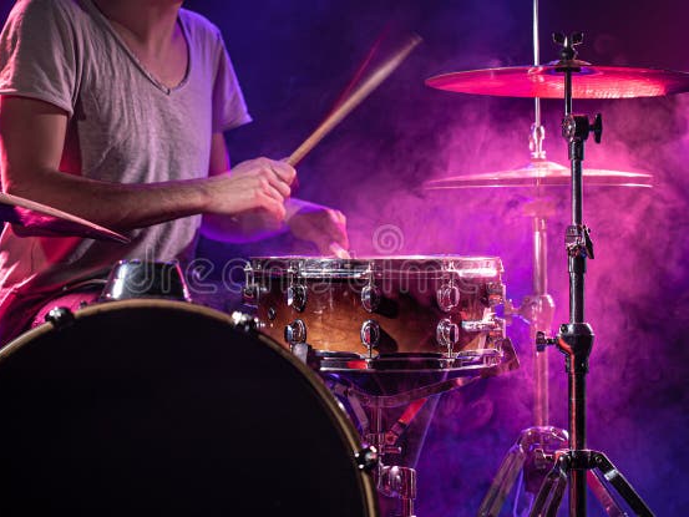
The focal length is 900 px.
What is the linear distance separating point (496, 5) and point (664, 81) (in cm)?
94

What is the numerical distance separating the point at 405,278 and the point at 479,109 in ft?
4.34

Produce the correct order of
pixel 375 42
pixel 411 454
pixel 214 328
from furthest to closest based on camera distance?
pixel 375 42 → pixel 411 454 → pixel 214 328

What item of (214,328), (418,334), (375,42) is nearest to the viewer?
(214,328)

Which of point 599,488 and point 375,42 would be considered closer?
point 599,488

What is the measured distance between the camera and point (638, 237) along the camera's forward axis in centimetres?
314

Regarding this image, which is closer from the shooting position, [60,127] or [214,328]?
[214,328]

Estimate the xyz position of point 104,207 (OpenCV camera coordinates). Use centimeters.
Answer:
(-55, -12, 204)

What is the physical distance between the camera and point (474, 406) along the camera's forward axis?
323 cm

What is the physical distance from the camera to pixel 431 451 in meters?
3.22

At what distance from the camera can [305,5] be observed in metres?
3.04

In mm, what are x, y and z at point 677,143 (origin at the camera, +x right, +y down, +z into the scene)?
(1128, -389, 3092)

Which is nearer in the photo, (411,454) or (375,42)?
(411,454)

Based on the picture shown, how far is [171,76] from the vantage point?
8.26 ft

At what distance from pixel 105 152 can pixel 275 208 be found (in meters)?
0.52

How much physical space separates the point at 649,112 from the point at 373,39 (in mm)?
979

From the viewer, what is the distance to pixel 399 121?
10.3 feet

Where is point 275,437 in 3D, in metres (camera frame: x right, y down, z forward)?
(-0.11, 0.28, 1.42)

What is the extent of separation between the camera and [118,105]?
7.60 feet

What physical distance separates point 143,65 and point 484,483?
6.15 feet

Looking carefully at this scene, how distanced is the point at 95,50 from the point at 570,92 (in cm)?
120

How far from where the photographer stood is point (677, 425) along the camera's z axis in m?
3.11

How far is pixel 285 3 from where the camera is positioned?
303 cm
